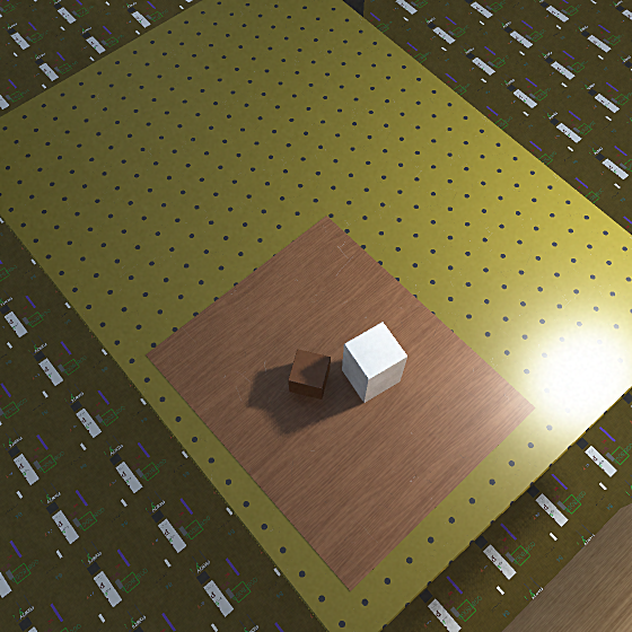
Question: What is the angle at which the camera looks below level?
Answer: 65 degrees

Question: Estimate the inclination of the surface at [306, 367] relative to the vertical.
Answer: 90 degrees

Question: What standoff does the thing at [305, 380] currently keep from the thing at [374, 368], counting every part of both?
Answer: 1.7 cm

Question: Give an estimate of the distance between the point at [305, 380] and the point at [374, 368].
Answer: 10.1 cm

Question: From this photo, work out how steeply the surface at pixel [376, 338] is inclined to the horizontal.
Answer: 0 degrees

